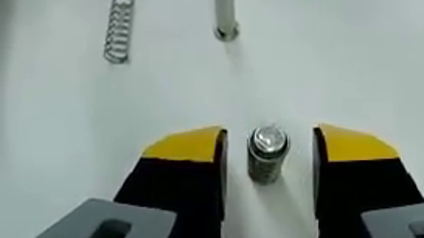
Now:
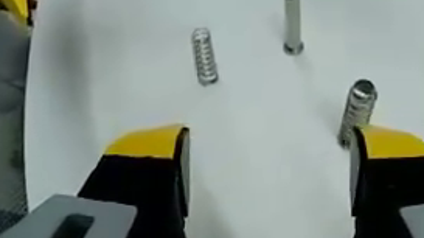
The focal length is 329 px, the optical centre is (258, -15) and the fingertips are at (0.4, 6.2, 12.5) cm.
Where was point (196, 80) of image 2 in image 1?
[103, 57]
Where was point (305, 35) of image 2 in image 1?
[240, 16]
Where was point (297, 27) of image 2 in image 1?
[230, 8]
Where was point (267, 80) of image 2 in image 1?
[190, 66]
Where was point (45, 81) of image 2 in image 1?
out of view
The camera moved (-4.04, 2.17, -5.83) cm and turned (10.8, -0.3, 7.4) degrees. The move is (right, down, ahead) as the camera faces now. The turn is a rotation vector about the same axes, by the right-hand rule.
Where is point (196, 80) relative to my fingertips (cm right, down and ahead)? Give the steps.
In image 1: (103, 57)
Lens distortion: too large to triangulate
Estimated depth: about 24.3 cm
Right of the camera: about -4.8 cm
Down from the camera: about 7.3 cm
From the fingertips = (right, down, depth) - fingertips = (-4.8, 7.3, 24.3) - (0.4, 6.2, 12.5) = (-5.2, 1.1, 11.8) cm
Between the fingers? no
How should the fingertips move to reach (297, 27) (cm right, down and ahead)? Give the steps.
In image 1: (230, 8)
Lens distortion: small
Without the rotation = (230, 8) rotated by (-10.8, 0.3, -7.4) degrees = (238, 75)
Parallax in x = 238 - 297 = -59 px
Pixels from centre = 238 - 258 = -20 px
Depth = (focal length * move right - pixels from centre * move ahead) / parallax = (329 * (-4.04) - (-20) * (-5.83)) / (-59) = (-1329.16 - 116.6) / (-59) = -1445.76 / (-59) = 24.5 cm
Right of the camera = (x - centre x) * depth / focal length = (297 - 258) * 24.5 / 329 = 2.9 cm
Down from the camera = (y - centre y) * depth / focal length = (27 - (-15)) * 24.5 / 329 = 3.1 cm
From the fingertips = (right, down, depth) - fingertips = (2.9, 3.1, 24.5) - (0.4, 6.2, 12.5) = (2.5, -3.1, 12.0) cm
Between the fingers? no
